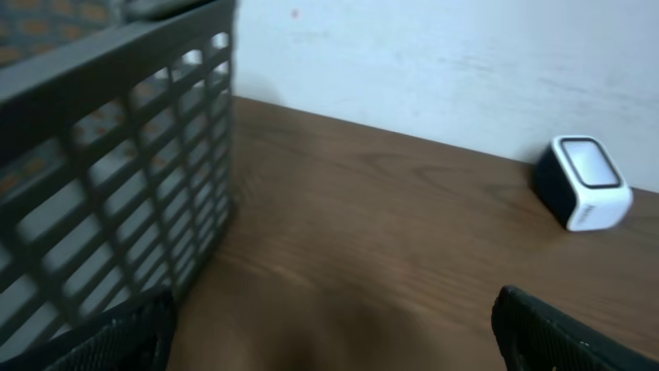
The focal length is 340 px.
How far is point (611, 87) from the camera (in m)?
0.483
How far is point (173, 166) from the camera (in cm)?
22.2
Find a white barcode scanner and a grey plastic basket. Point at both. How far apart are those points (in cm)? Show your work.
White barcode scanner: pixel (582, 190), depth: about 43.9 cm
Grey plastic basket: pixel (117, 122), depth: about 16.5 cm
Gap across the image: about 44.0 cm
Depth gap = 43.9 - 16.5 = 27.4 cm
Distance = sqrt(gap across the image^2 + depth gap^2) = sqrt(44.0^2 + 27.4^2) = 51.8 cm
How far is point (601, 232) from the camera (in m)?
0.475
